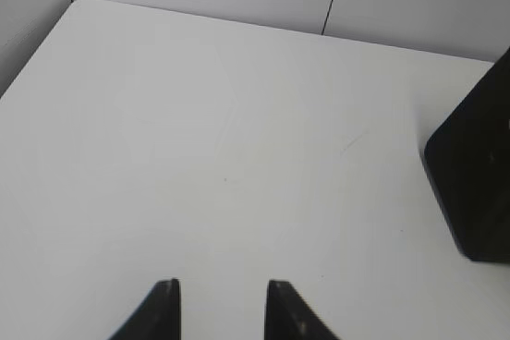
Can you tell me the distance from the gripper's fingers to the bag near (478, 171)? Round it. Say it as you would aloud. thirty-eight centimetres
